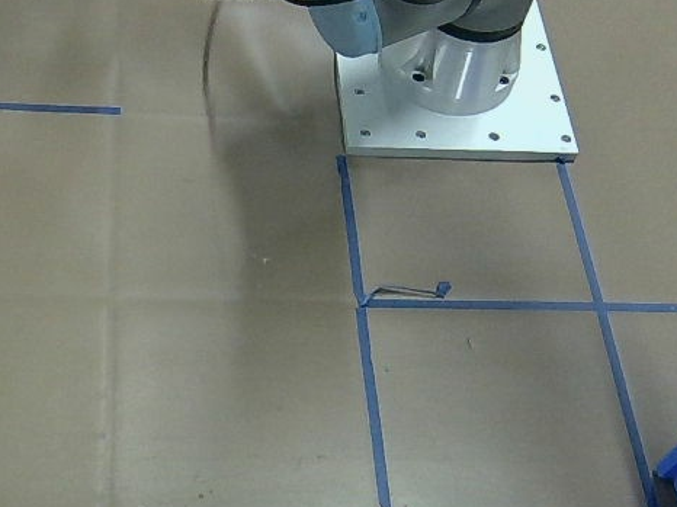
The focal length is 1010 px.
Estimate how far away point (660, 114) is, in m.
1.143
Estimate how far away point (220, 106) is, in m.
1.103
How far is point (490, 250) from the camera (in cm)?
102.9
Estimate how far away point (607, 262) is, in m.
1.028
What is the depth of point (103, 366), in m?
0.939
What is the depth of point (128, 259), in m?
0.995
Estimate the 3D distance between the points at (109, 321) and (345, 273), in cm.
23.8
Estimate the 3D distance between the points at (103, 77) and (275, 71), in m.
0.189
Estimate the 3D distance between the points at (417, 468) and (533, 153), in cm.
40.9
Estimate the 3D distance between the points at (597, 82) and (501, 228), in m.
0.261
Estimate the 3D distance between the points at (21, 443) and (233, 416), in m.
0.191
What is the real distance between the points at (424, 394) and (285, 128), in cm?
34.3
